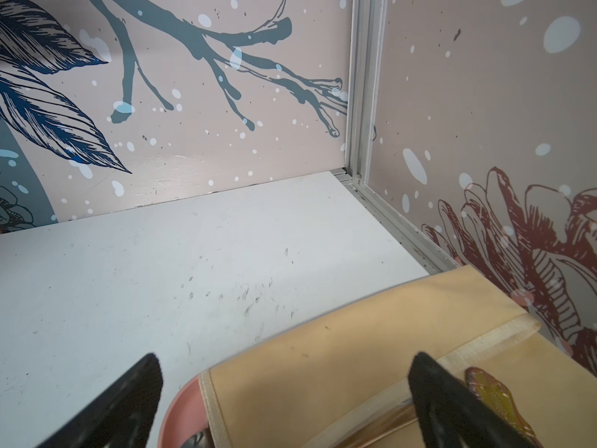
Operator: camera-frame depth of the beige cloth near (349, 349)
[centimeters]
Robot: The beige cloth near (349, 349) has a depth from the camera of 20 cm.
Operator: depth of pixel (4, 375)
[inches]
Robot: From the lens, pixel (4, 375) is about 8 in away.
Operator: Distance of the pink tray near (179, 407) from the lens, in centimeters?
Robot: From the lens, the pink tray near (179, 407) is about 17 cm away.
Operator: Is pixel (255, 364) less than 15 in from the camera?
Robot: yes
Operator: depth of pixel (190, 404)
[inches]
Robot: From the lens, pixel (190, 404) is about 7 in away.
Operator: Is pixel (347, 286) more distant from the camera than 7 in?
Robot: yes
